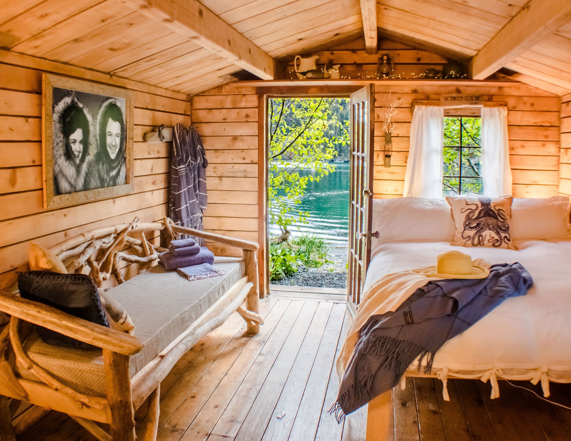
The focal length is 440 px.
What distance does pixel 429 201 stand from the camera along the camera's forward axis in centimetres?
378

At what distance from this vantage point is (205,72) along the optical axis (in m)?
3.68

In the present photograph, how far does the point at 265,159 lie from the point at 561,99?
2.69 metres

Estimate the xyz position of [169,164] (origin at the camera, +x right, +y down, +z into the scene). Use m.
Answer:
(-1.04, -0.50, 3.97)

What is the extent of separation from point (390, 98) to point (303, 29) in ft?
3.55

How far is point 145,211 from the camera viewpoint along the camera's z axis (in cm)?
359

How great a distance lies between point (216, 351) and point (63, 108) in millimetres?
1916

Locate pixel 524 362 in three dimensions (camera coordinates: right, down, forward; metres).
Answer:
(1.13, 0.67, 2.10)

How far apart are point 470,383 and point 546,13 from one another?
2.16 metres

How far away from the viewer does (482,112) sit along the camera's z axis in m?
3.96

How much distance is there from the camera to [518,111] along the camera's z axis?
3969mm

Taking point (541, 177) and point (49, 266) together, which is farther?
point (541, 177)

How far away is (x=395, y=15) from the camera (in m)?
3.38

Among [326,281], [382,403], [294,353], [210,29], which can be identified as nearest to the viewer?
[382,403]

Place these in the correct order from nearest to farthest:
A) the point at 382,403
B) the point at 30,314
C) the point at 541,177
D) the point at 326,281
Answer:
the point at 30,314
the point at 382,403
the point at 541,177
the point at 326,281

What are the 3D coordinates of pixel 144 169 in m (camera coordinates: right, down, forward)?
(-1.12, -0.41, 3.53)

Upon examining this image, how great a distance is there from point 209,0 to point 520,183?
315 centimetres

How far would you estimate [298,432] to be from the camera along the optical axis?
7.66ft

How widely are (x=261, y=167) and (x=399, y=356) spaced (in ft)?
8.49

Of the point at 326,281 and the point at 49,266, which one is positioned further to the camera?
the point at 326,281

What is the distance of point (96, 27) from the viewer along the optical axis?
2248mm

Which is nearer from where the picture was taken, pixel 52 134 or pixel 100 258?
pixel 52 134

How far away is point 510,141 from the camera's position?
13.1 feet
